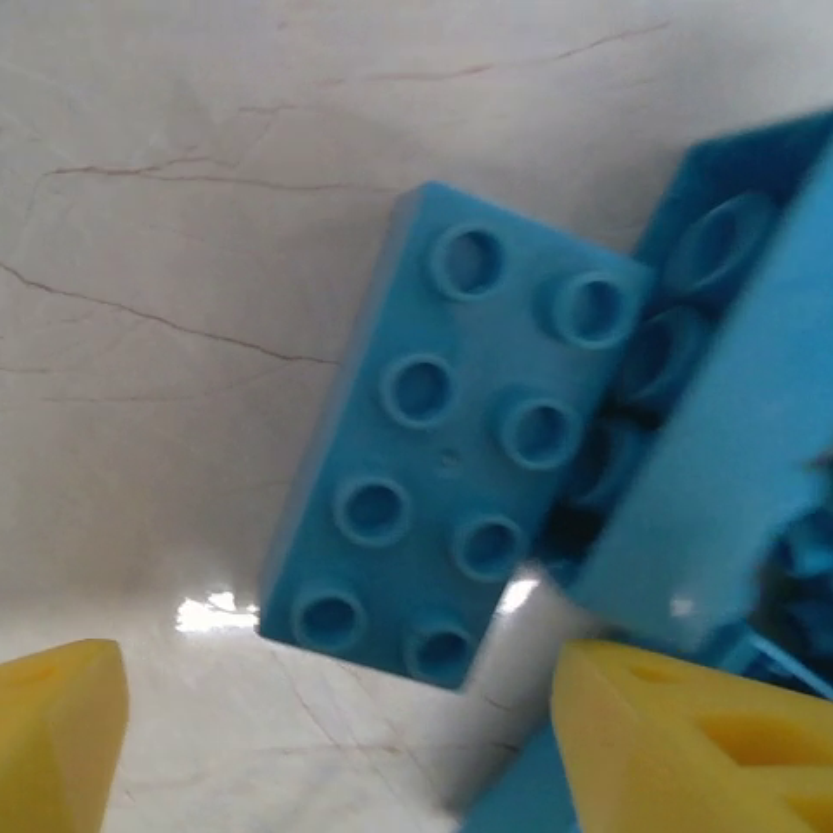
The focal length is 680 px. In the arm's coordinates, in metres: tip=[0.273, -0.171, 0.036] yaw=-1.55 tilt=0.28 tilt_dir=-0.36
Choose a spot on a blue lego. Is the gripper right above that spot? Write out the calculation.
Blue lego: pixel (495, 325)
Spot straight below the gripper: (339, 676)
Gap right in the image: about 0.019 m
Gap up in the image: about 0.048 m
Image right, in the arm's axes = (cos(yaw), sin(yaw)) = (cos(-1.55), sin(-1.55)) = (0.021, -1.000)
Image up, in the arm's axes = (-sin(yaw), cos(yaw)) = (1.000, 0.021)
Move = gap right * image right + gap up * image up = 0.019 * (0.021, -1.000) + 0.048 * (1.000, 0.021) = (0.048, -0.018) m
Goal = tip + move = (0.273, -0.171) + (0.048, -0.018) = (0.321, -0.189) m
Length of the move = sqrt(0.048^2 + (-0.018)^2) = 0.051 m
Lined up (within 0.02 m)? 0.051 >= 0.02, so no
